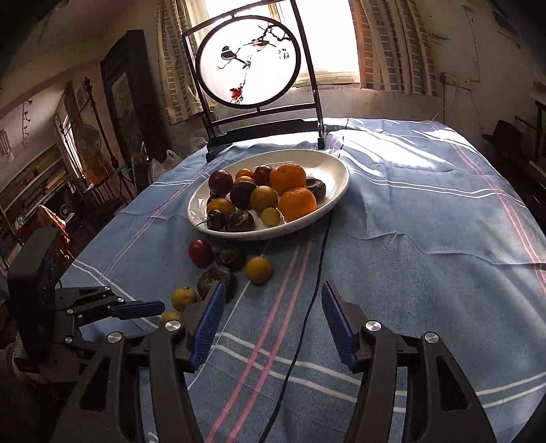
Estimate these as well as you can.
Could you tell me the width of the loose fruit (millimetres)? ~27 mm
Between the black framed round bird screen and the white plate, which is at greater depth? the black framed round bird screen
How far away does the loose fruit sit from the point where this was shot (millimetres)? ~203 mm
